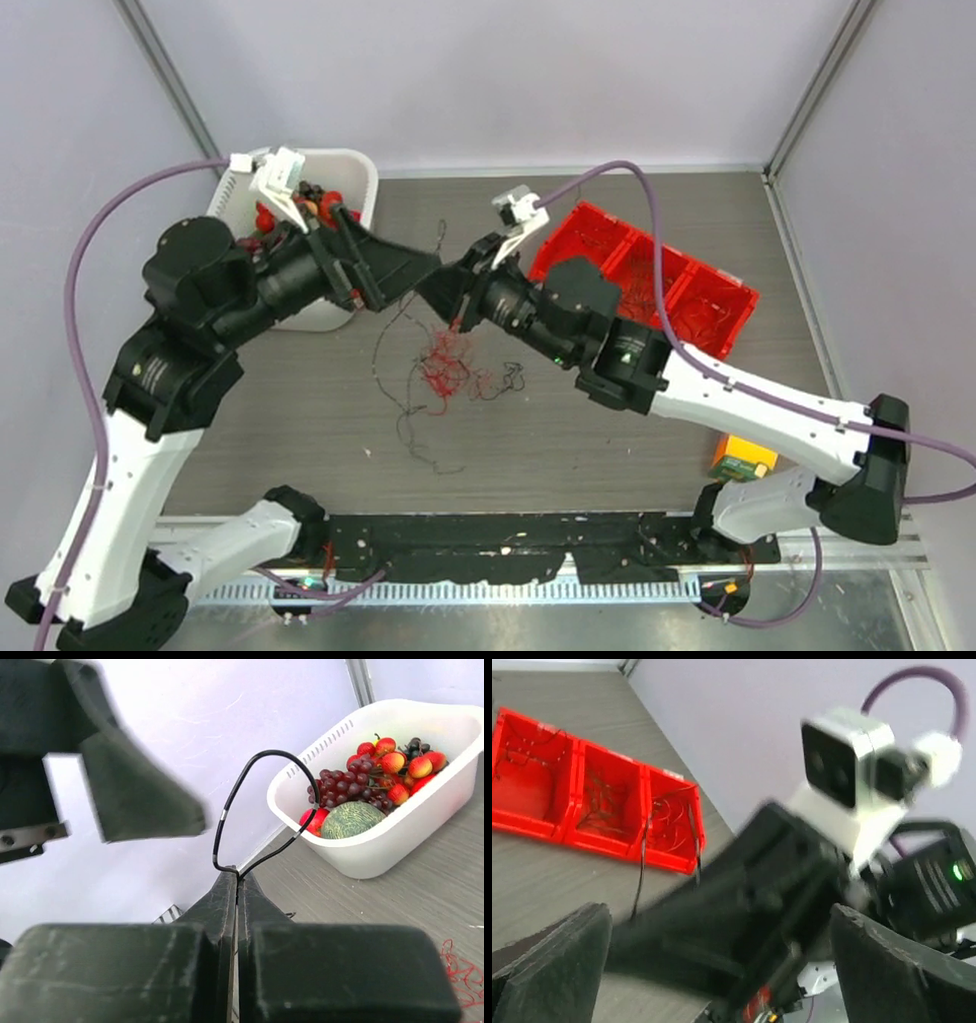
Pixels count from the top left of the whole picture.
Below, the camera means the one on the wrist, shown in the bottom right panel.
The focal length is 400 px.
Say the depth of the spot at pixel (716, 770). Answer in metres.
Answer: From the viewpoint of this photo, the spot at pixel (716, 770) is 0.969 metres away.
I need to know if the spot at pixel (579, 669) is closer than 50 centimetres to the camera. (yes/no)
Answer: No.
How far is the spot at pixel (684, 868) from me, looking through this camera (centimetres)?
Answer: Seen from the camera, the spot at pixel (684, 868) lies at a depth of 74.1 centimetres.
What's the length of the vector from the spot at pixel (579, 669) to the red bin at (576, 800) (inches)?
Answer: A straight line from the spot at pixel (579, 669) to the red bin at (576, 800) would be 17.2 inches long.
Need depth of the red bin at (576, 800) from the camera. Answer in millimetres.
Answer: The estimated depth of the red bin at (576, 800) from the camera is 595 millimetres.
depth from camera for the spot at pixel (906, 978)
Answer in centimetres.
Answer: Seen from the camera, the spot at pixel (906, 978) lies at a depth of 8.6 centimetres.
